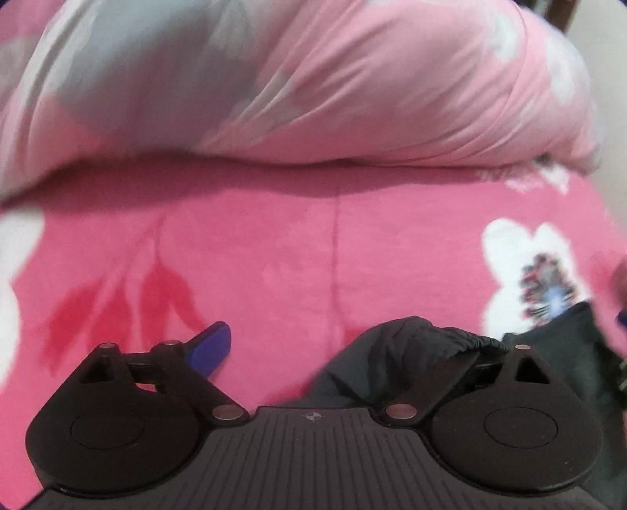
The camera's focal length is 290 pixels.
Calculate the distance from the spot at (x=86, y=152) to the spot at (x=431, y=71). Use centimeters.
24.7 centimeters
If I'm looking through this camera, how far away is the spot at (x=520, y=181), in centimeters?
35.3 centimeters
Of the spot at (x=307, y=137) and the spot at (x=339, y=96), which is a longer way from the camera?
the spot at (x=307, y=137)
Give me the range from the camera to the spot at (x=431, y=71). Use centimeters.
16.0 centimeters
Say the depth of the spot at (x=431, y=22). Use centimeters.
13.4 centimeters
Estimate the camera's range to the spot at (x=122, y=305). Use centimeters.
16.6 centimeters
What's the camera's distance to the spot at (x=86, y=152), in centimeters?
15.1 centimeters
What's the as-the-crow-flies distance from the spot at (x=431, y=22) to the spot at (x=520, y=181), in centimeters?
32.2 centimeters
